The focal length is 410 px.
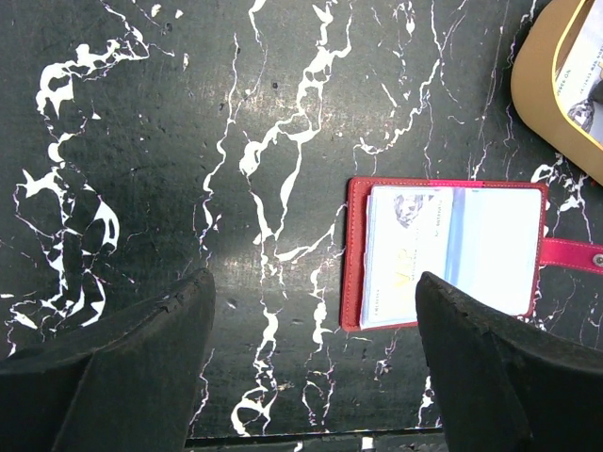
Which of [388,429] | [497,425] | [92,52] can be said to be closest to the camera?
[497,425]

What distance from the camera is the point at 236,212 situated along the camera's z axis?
0.248 meters

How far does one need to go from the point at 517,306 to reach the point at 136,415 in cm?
29.1

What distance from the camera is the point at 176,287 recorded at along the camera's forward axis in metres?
0.123

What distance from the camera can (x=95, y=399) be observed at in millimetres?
72

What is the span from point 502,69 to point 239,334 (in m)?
0.252

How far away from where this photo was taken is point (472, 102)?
273 mm

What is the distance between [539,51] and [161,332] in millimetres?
267

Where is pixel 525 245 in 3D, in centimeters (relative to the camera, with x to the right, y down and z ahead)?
(16.4, 1.4, 29.0)

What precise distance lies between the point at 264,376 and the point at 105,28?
8.81 inches

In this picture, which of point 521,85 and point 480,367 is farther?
point 521,85

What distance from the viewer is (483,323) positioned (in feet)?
0.301

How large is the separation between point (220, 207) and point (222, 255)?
2.9 cm

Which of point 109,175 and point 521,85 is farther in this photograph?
point 521,85

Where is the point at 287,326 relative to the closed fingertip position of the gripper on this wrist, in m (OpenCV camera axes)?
(-0.013, 0.047, 0.119)

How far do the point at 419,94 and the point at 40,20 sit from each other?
215mm

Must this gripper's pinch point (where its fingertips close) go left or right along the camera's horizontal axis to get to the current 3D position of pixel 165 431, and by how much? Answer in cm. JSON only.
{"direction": "left", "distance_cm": 3.9}

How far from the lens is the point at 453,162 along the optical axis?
0.277 metres

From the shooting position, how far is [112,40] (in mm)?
218

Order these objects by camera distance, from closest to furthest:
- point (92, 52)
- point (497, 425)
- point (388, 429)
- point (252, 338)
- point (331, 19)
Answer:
point (497, 425) < point (92, 52) < point (331, 19) < point (252, 338) < point (388, 429)

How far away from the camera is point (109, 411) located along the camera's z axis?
0.077 metres

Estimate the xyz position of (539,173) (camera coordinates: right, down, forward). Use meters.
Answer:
(0.178, -0.039, 0.296)

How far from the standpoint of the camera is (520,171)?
29.1cm

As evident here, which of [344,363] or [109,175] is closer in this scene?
[109,175]

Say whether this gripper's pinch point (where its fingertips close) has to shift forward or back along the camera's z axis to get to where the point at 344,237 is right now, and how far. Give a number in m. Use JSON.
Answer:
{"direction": "forward", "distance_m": 0.118}

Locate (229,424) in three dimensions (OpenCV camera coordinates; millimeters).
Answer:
(-48, 132, 270)

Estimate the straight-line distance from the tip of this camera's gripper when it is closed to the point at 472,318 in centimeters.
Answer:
6.5
